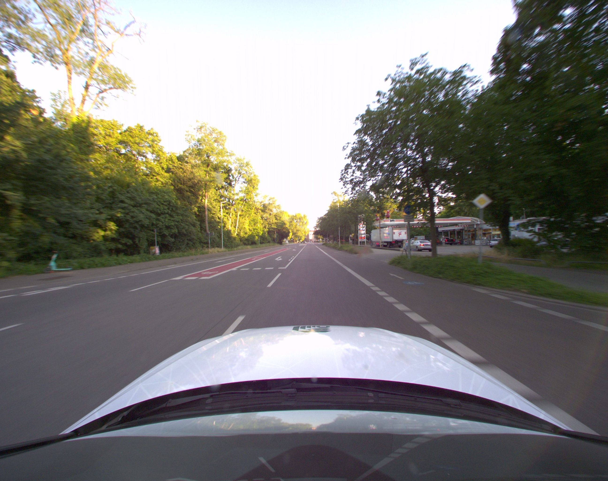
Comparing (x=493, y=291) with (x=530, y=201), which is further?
(x=530, y=201)

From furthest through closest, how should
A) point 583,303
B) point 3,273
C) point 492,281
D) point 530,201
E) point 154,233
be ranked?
point 154,233
point 530,201
point 3,273
point 492,281
point 583,303

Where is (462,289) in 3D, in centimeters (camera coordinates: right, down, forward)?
(465, 150, 685)

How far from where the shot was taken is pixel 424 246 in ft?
94.2

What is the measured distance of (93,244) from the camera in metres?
17.1

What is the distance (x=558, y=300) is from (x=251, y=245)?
55.8 metres

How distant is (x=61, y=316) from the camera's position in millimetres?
5162

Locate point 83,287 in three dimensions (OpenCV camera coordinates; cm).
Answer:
(-892, 187, 904)

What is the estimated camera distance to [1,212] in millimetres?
11533

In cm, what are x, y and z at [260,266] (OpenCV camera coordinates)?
(-299, 170, 1437)

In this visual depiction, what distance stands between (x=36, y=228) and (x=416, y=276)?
21.2 metres

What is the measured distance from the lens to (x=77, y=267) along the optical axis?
47.5ft

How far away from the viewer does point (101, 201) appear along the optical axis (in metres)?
18.8

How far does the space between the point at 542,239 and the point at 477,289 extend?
14.2 metres

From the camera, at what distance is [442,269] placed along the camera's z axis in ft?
30.2

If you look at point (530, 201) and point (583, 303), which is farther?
point (530, 201)

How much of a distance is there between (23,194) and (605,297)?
20.3m

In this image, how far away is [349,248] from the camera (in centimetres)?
3193

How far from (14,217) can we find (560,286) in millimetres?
23709

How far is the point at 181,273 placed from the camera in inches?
487

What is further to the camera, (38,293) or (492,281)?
(38,293)

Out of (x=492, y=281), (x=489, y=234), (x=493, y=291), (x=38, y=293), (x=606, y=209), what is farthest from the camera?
(x=489, y=234)

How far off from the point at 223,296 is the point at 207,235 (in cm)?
3211
